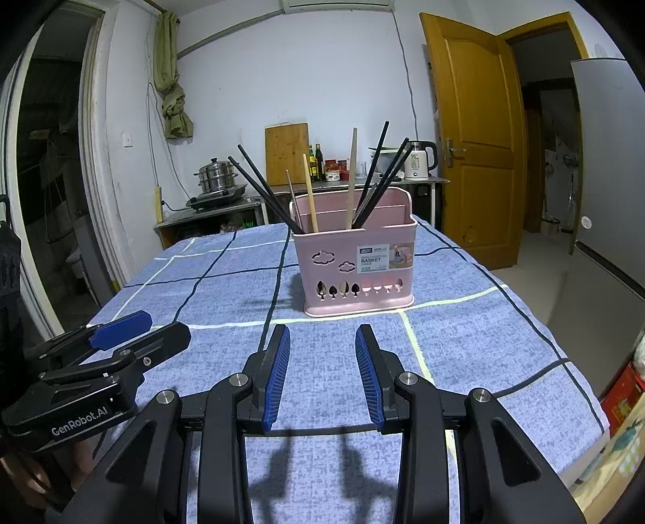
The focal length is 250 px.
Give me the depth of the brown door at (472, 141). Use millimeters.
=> Roughly 1231 mm from the viewpoint.
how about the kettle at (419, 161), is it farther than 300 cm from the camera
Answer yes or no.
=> no
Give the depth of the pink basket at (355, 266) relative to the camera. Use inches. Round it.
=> The depth is 11 in.
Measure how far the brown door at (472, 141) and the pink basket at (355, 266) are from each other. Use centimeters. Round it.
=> Roughly 158 cm in a straight line.
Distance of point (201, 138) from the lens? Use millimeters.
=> Close to 1522 mm.
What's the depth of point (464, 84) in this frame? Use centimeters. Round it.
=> Its depth is about 105 cm.
